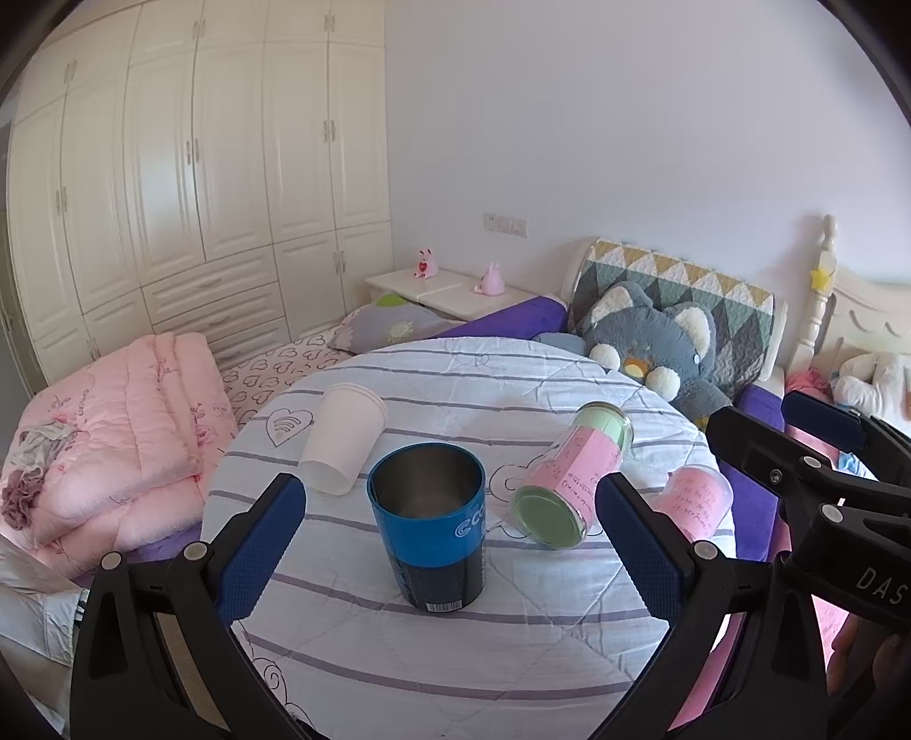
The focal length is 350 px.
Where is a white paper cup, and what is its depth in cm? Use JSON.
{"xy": [349, 422], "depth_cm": 31.9}
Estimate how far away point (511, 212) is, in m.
1.442
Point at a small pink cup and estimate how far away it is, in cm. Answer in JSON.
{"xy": [697, 497], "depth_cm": 21.3}
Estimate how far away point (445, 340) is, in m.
0.580
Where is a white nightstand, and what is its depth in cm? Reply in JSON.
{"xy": [450, 294], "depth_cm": 155.6}
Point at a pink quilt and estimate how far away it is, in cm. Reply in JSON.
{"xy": [150, 414], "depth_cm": 67.5}
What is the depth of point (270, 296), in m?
1.807
